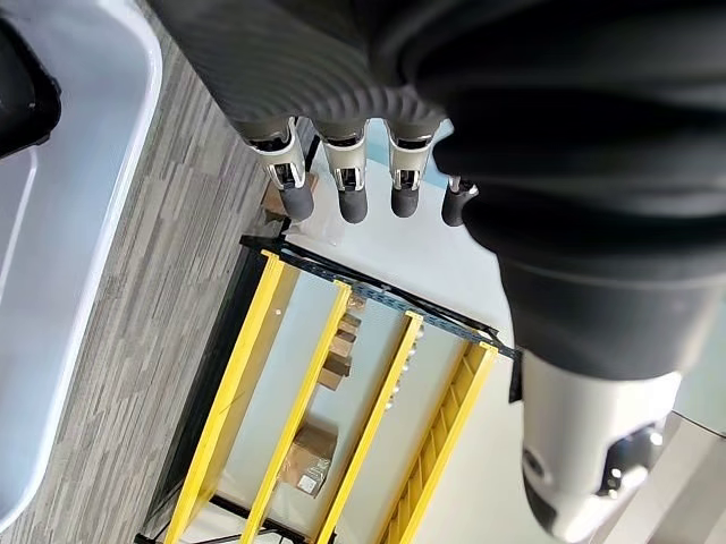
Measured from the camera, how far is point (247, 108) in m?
0.088

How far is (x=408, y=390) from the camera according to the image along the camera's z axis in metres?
1.507

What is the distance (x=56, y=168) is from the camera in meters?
0.275

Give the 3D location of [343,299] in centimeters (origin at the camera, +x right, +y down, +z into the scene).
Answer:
(-10.2, 2.5, 131.7)

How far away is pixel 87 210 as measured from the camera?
281mm

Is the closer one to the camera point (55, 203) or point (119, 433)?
point (55, 203)

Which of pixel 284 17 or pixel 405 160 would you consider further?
pixel 405 160

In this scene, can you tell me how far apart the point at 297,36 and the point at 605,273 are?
0.212ft

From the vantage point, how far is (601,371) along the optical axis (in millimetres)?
53

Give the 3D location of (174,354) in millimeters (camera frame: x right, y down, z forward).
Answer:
(-631, 196, 1148)

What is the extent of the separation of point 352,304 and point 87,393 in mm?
812

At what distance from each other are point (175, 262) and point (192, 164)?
0.274 m

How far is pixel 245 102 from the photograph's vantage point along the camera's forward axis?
8.5cm

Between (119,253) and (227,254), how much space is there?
43.6 centimetres

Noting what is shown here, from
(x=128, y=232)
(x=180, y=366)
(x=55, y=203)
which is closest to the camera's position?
(x=55, y=203)

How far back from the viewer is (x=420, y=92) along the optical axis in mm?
61

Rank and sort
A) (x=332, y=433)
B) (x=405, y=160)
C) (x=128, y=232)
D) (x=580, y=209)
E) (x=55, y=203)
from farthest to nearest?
(x=332, y=433), (x=128, y=232), (x=55, y=203), (x=405, y=160), (x=580, y=209)

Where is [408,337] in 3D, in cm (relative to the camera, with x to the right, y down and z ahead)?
(14.0, 16.1, 129.3)

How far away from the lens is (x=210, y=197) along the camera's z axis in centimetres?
107.1

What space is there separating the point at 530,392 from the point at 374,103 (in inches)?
2.70

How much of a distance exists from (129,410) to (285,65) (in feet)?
4.046

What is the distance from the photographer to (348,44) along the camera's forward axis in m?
0.064

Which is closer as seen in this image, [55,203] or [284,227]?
[55,203]
